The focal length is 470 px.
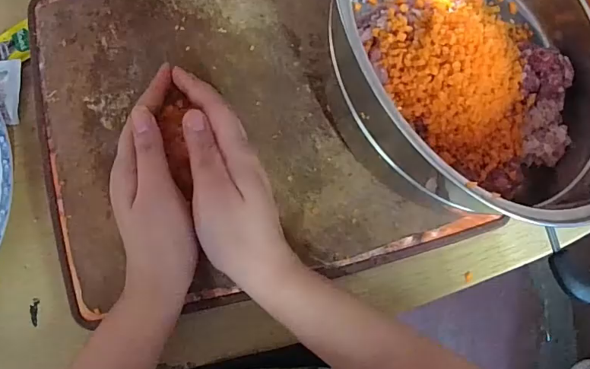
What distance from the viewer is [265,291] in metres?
0.282

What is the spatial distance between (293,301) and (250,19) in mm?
229

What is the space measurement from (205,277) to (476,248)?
0.225 meters

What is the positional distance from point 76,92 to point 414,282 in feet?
1.045

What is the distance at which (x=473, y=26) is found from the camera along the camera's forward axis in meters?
0.312

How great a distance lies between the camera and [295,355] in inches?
14.95

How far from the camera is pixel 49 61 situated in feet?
1.143

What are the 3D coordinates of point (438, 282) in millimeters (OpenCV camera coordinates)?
(121, 81, 373)

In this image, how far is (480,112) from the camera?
0.326 m

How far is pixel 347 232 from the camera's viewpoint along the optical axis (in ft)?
1.182

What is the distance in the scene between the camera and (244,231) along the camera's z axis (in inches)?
10.88

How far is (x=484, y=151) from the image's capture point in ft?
1.128

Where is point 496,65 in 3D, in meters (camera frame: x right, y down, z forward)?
(0.152, -0.086, 0.318)

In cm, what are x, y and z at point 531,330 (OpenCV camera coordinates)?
(83.1, 50.4, 141.5)

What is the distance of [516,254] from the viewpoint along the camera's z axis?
381mm
